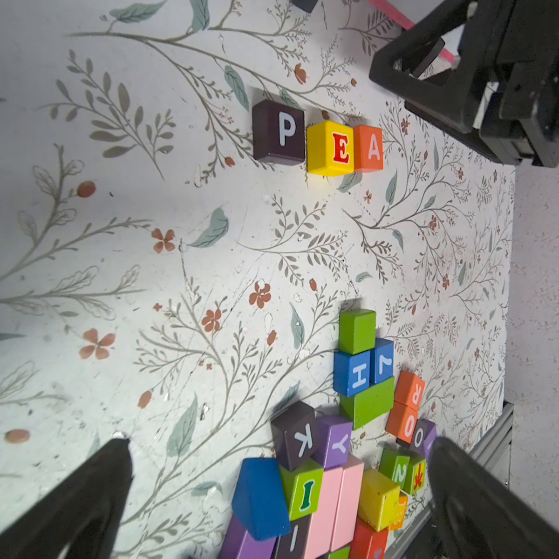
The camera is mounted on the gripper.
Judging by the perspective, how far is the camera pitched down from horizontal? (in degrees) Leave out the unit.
52
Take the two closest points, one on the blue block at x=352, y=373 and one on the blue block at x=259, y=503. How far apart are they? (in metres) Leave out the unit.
0.069
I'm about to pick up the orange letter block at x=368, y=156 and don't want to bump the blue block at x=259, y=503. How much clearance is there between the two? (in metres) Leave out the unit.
0.199
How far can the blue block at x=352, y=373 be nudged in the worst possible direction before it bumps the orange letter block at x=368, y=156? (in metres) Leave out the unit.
0.131
